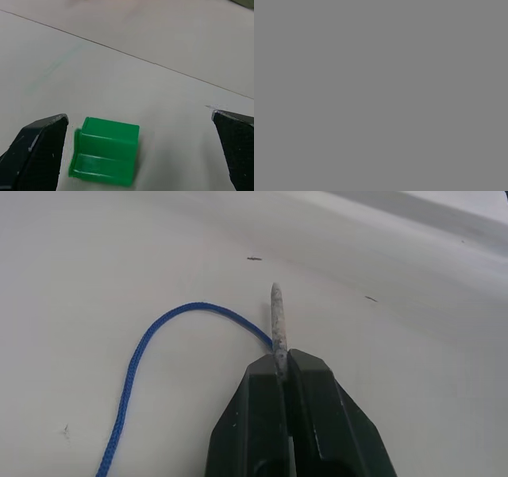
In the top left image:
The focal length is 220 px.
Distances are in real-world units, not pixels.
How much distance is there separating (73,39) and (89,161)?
0.416 feet

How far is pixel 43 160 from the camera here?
0.226 feet

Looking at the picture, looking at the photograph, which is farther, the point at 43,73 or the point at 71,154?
the point at 43,73

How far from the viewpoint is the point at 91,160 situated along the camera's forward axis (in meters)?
0.11

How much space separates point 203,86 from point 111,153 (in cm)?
9.6

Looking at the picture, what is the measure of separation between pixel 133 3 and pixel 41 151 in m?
0.23

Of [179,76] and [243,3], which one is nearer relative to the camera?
[179,76]

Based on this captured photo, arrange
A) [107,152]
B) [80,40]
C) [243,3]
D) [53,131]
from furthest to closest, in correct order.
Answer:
1. [243,3]
2. [80,40]
3. [107,152]
4. [53,131]

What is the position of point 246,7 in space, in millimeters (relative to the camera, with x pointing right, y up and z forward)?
(144, 106, 273)

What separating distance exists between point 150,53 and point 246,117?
122mm

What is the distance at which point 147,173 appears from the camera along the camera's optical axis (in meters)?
0.12

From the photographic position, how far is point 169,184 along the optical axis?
0.11 m

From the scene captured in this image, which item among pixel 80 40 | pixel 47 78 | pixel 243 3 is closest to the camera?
pixel 47 78

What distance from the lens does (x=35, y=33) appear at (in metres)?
0.20

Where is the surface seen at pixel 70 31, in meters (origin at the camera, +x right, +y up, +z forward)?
(-0.054, 0.060, 0.210)

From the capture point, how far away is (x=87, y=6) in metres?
0.24

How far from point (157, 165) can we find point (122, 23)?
15.6 centimetres

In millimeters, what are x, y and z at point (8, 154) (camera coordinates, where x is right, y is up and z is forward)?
(-34, -17, 62)

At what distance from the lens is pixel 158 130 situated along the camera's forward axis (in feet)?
0.44

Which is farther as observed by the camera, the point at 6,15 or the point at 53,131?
the point at 6,15

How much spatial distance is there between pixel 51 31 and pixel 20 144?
165 millimetres

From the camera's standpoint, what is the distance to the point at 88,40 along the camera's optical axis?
20.3 cm

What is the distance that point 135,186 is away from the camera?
4.40 inches
